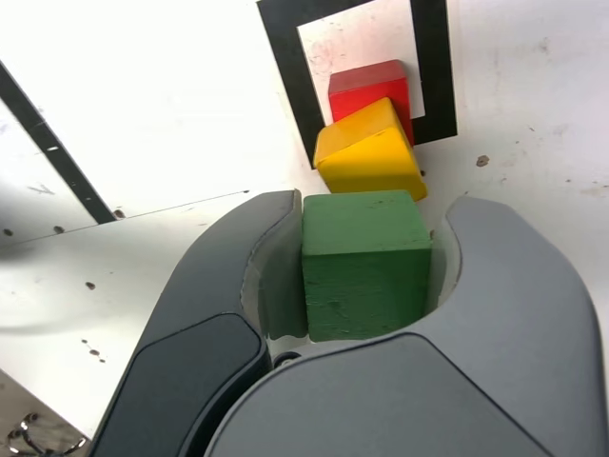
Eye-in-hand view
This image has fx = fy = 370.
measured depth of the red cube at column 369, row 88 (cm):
18.5
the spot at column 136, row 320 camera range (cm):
38.2
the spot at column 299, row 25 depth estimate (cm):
20.7
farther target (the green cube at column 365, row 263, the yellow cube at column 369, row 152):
yellow cube
